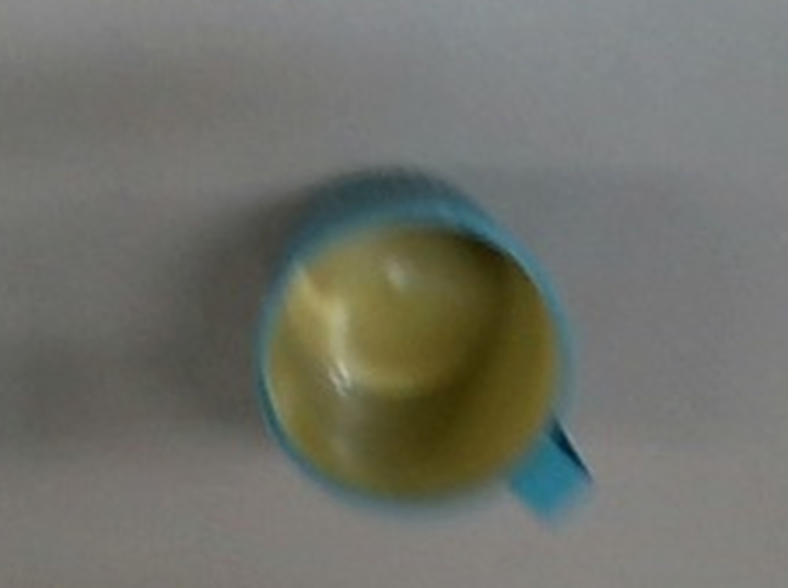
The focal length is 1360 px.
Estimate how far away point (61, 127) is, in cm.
43.9
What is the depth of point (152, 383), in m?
0.454
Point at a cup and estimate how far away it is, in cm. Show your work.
Position in the image: (408, 334)
Opposite edges: (416, 507), (439, 179)
Apparent size = sqrt((439 - 416)**2 + (507 - 179)**2) = 329 px
Actual size ~ 10.3 cm
Depth = focal length * actual size / apparent size = 1360 * 10.3 / 329 = 42.6 cm
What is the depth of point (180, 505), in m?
0.462
